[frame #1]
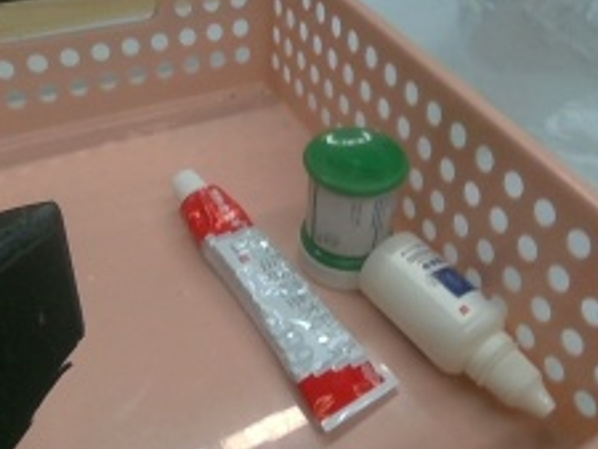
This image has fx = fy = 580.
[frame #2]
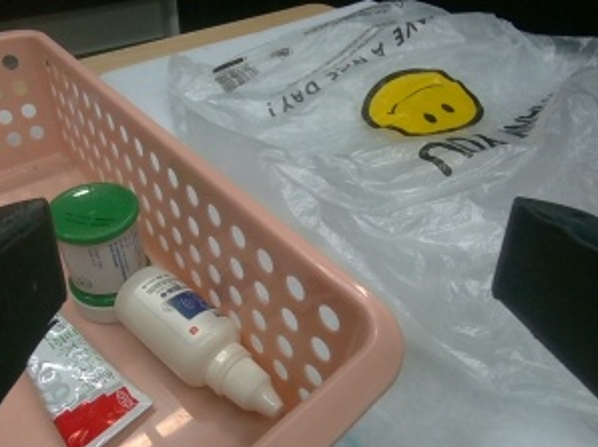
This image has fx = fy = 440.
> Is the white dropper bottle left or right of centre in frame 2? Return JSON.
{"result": "left"}
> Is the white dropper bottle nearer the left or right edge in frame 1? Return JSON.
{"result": "right"}
